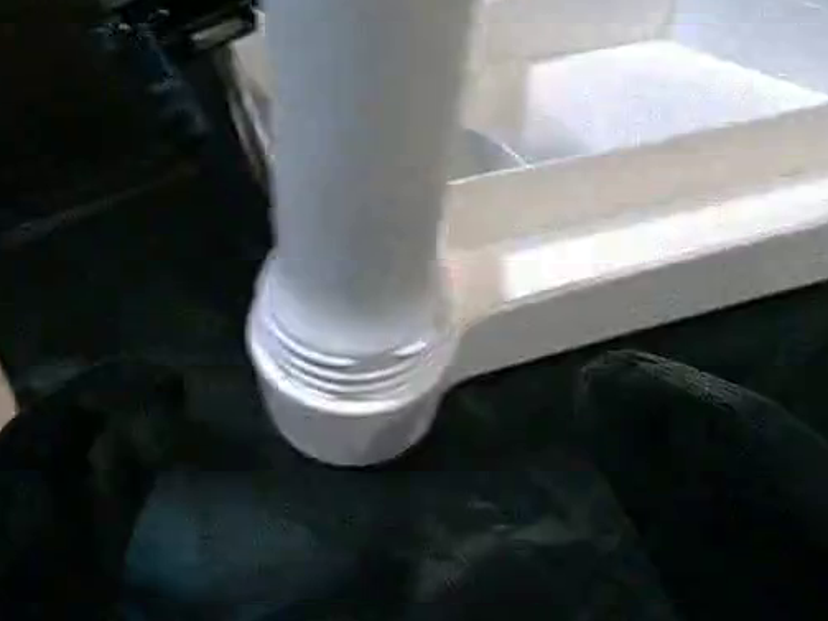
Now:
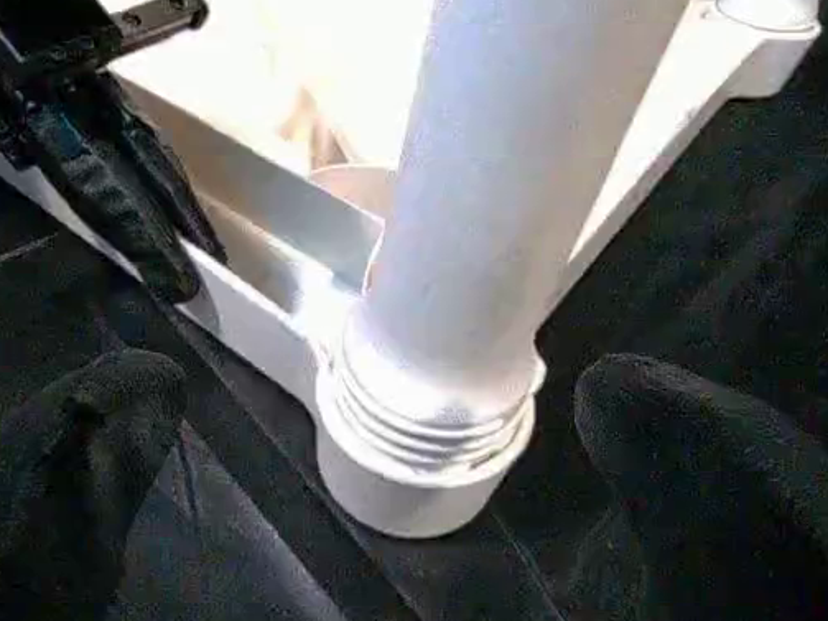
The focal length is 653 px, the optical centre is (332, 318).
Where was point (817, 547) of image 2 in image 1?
on the gripper
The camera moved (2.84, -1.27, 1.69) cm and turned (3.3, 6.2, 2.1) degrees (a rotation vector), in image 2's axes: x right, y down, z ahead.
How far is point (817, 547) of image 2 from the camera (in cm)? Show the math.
Same point in image 1: it moves with the camera, so can't triangulate
Estimated depth ~ 5.8 cm
